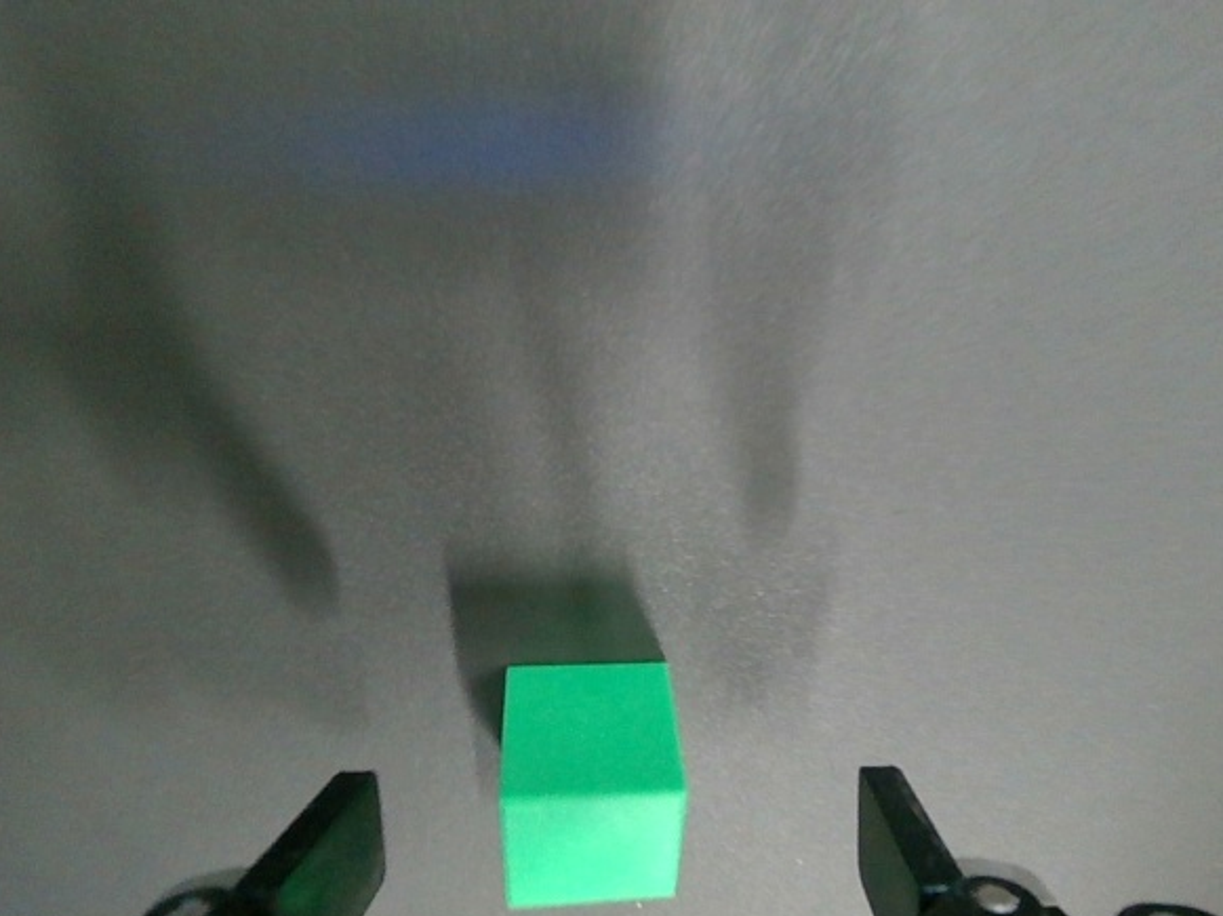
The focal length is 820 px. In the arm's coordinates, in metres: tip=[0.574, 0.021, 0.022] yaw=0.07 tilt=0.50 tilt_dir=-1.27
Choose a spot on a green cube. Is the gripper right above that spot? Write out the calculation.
Green cube: at (594, 773)
Going straight down, the gripper lands at: (622, 823)
Offset right in the picture ≈ -0.004 m
Offset up in the picture ≈ 0.017 m
Picture right, in the arm's axes = (cos(yaw), sin(yaw)) = (cos(0.07), sin(0.07)) = (0.998, 0.070)
Picture up, in the arm's axes = (-sin(yaw), cos(yaw)) = (-0.070, 0.998)
Move = offset right × picture right + offset up × picture up = -0.004 × (0.998, 0.070) + 0.017 × (-0.070, 0.998) = (-0.005, 0.017) m
Goal = tip + move = (0.574, 0.021) + (-0.005, 0.017) = (0.569, 0.038) m
Length of the move = √((-0.005)² + 0.017²) = 0.018 m
Lined up (within 0.02 m)? 0.018 < 0.02, so yes
